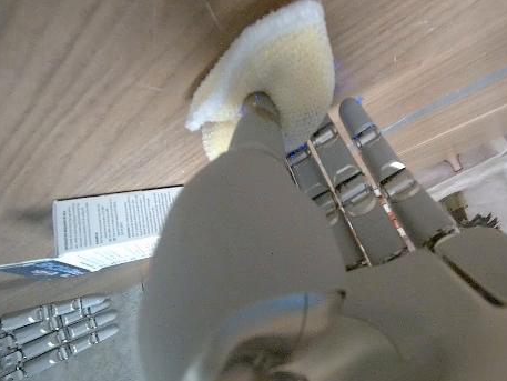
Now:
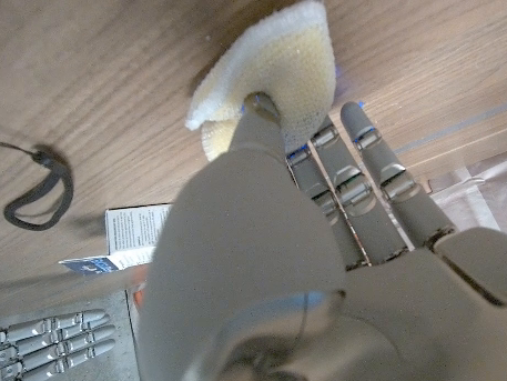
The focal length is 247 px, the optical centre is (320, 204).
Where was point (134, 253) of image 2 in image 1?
[95, 254]
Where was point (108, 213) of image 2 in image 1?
[56, 205]
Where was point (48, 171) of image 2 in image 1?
out of view
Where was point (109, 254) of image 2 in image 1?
[57, 256]
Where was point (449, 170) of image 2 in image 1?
[483, 141]
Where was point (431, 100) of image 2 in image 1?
[473, 19]
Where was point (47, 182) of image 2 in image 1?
out of view
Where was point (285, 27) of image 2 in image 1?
moved
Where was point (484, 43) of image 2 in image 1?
out of view
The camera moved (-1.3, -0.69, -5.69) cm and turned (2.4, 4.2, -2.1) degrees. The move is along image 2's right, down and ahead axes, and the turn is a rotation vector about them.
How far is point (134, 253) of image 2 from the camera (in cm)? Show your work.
In image 1: (95, 254)
Lens distortion: small
Corrected for the turn = (95, 254) rotated by (-2.4, -4.2, 2.1) degrees = (55, 260)
Parallax in x = 55 - 134 = -79 px
Pixels from centre = 55 - 320 = -265 px
Depth = (focal length * move right - pixels from centre * move ahead) / parallax = (247 * (-1.3) - (-265) * (-5.69)) / (-79) = (-321.1 - 1507.85) / (-79) = -1828.95 / (-79) = 23.2 cm
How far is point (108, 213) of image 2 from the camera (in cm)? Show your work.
In image 1: (56, 205)
Lens distortion: small
Corrected for the turn = (56, 205) rotated by (-2.4, -4.2, 2.1) degrees = (14, 205)
Parallax in x = 14 - 108 = -94 px
Pixels from centre = 14 - 320 = -306 px
Depth = (focal length * move right - pixels from centre * move ahead) / parallax = (247 * (-1.3) - (-306) * (-5.69)) / (-94) = (-321.1 - 1741.14) / (-94) = -2062.24 / (-94) = 21.9 cm
